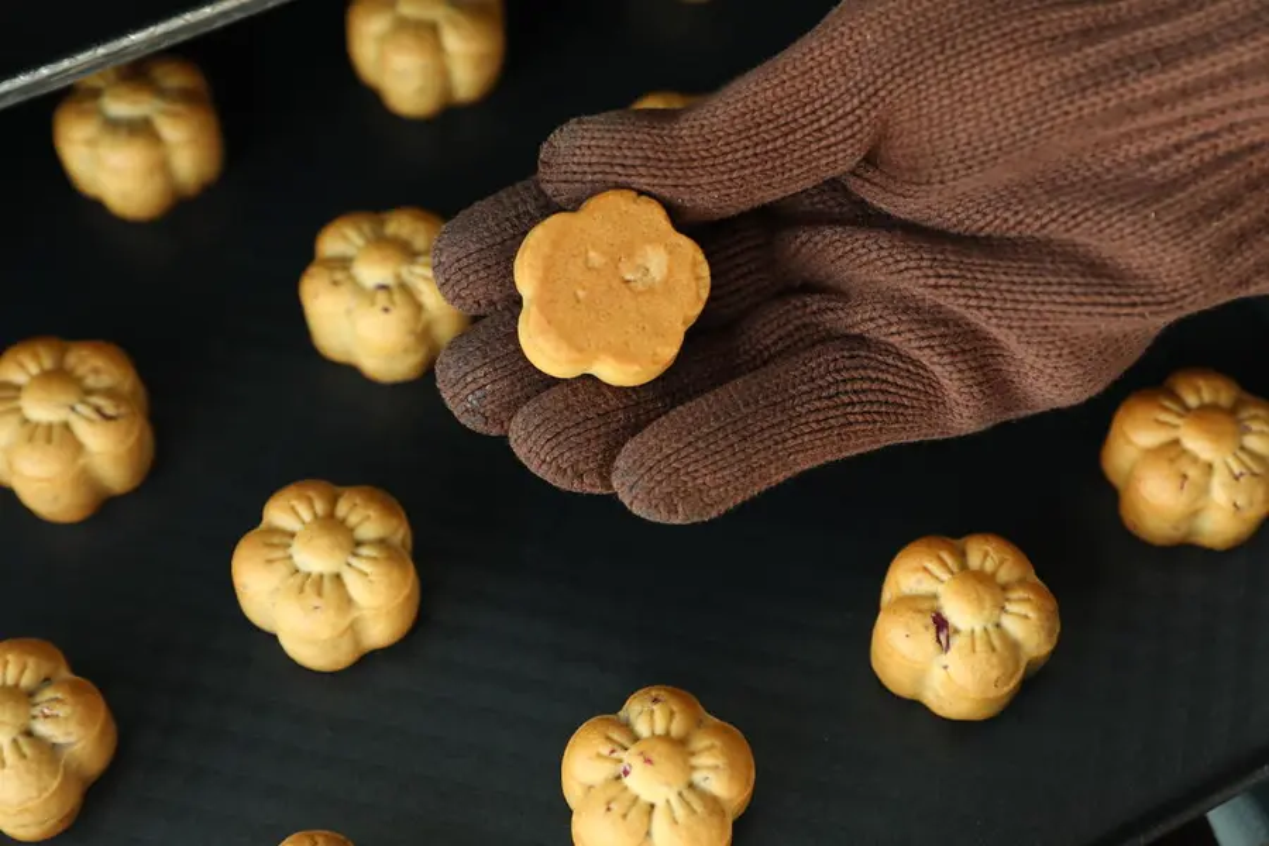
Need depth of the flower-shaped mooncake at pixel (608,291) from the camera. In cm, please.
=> Close to 57.1 cm.
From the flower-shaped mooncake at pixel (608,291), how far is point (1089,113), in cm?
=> About 11.7 cm.
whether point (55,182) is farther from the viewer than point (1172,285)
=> yes
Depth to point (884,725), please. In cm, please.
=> I'd estimate 63.1 cm.
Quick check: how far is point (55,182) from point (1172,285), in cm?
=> approx 32.1 cm
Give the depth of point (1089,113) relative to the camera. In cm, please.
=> Approximately 53.7 cm.
